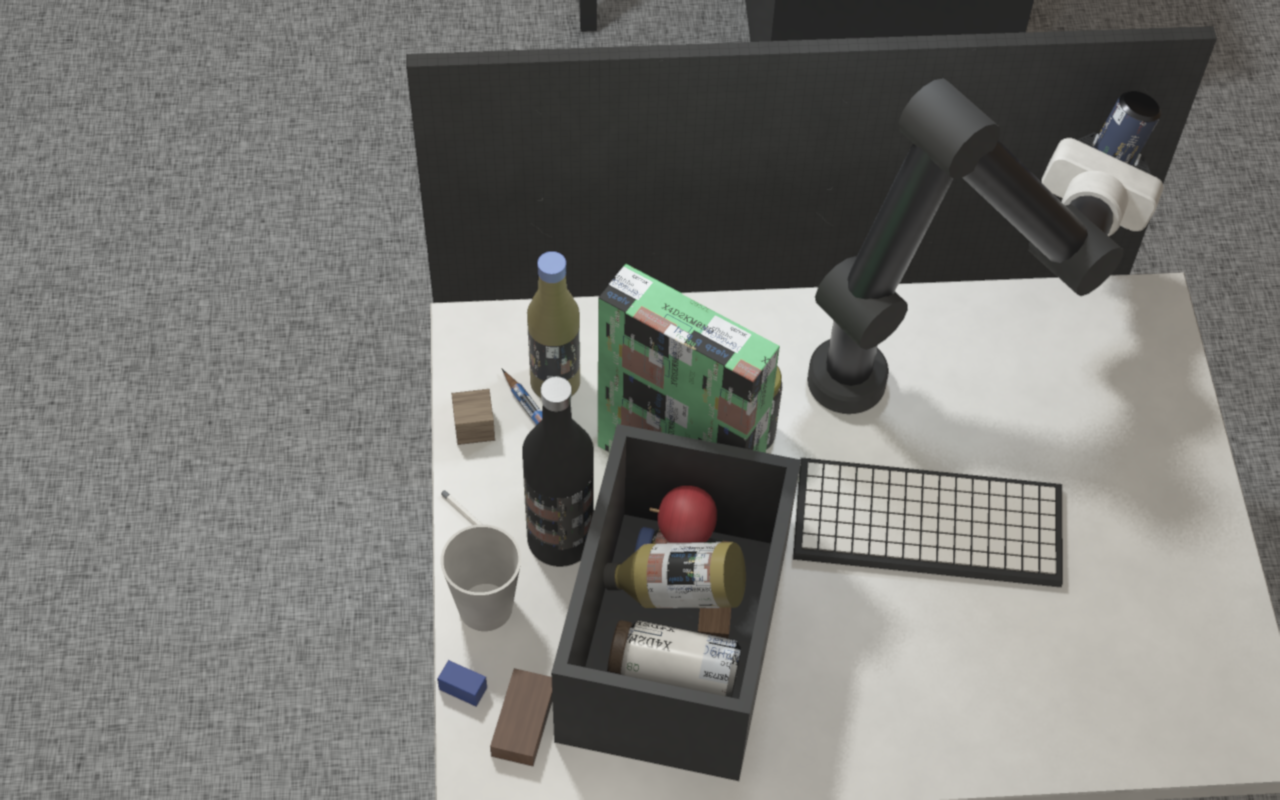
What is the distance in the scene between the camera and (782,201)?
2570 millimetres

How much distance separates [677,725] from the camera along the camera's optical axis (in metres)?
2.027

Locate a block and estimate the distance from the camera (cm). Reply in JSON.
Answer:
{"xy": [462, 683], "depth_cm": 213.4}

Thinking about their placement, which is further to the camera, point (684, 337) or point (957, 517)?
point (957, 517)

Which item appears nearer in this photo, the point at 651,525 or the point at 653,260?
the point at 651,525

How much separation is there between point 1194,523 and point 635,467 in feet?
2.130

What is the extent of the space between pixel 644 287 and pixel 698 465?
206mm

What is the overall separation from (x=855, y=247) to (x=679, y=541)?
663 mm

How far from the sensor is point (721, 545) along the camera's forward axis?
6.931 feet

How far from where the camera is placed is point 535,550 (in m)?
2.238

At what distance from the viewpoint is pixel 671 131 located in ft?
8.015

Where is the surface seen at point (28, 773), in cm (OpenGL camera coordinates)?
(-86.7, -53.0, -284.9)

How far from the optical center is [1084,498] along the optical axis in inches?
90.88

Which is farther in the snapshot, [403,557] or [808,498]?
[403,557]

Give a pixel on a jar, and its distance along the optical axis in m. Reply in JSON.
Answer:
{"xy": [674, 657], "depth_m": 2.106}

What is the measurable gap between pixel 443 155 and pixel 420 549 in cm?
80.8

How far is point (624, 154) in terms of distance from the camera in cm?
247.3

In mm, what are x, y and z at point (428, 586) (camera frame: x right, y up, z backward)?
(-318, -281, -3025)

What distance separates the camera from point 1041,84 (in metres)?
2.415
